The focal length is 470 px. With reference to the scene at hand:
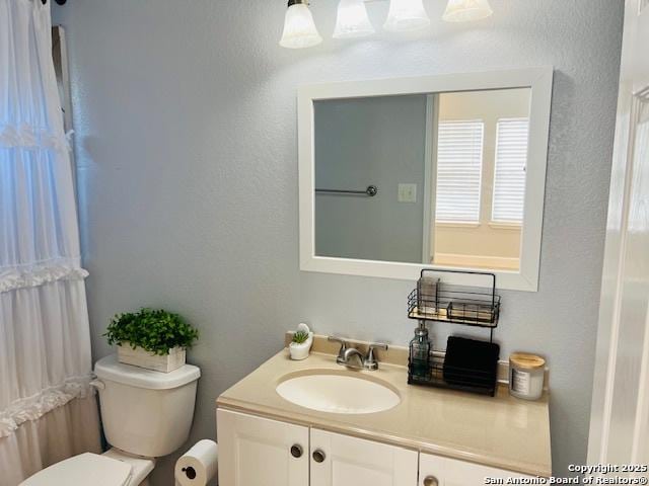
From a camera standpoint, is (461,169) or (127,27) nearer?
(461,169)

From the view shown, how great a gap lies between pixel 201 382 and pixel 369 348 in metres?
0.80

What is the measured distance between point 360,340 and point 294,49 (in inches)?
42.3

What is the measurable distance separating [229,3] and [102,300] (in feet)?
4.61

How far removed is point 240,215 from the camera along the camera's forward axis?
6.09 feet

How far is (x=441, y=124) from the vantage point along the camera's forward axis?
1.56 m

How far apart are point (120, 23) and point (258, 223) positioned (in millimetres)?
1030

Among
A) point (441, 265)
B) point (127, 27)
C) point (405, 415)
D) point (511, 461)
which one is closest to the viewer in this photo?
point (511, 461)

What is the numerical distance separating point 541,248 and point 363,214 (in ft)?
1.99

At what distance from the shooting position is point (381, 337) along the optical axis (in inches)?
66.7

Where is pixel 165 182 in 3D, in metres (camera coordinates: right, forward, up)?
(-0.66, 1.97, 0.25)

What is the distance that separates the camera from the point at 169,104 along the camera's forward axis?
1918 millimetres

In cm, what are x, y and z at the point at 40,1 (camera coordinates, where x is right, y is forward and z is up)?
(-114, 188, 97)

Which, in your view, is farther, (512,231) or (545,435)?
(512,231)

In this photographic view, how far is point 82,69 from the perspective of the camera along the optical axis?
6.75 ft

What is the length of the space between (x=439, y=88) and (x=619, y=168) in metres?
0.87

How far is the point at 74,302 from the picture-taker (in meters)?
2.07

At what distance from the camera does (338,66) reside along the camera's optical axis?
1634mm

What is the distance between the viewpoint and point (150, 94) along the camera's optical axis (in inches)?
76.7

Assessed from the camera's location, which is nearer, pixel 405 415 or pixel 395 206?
pixel 405 415

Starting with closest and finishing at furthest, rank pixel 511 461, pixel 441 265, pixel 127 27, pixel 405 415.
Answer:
pixel 511 461, pixel 405 415, pixel 441 265, pixel 127 27

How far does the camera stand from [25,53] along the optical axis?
6.02 feet

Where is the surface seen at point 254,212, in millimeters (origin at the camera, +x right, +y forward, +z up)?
(-274, 1834, 120)
